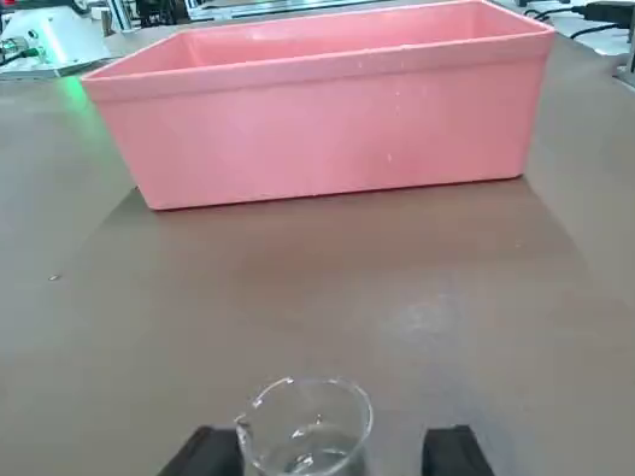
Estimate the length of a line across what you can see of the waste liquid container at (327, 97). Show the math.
Actual span ≈ 30.2 cm
Edge pixels: (106, 125), (541, 83)
Span in pixels = √((541 - 106)² + (125 - 83)²) = 437 px
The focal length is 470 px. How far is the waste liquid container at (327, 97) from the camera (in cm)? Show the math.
Distance from the camera = focal length × actual span / span in pixels = 470 × 30.2 / 437 = 32.5 cm
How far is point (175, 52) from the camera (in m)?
0.47
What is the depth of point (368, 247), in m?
0.30
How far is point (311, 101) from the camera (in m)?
0.32
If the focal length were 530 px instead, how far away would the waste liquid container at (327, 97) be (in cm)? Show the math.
Distance from the camera = focal length × actual span / span in pixels = 530 × 30.2 / 437 = 36.6 cm
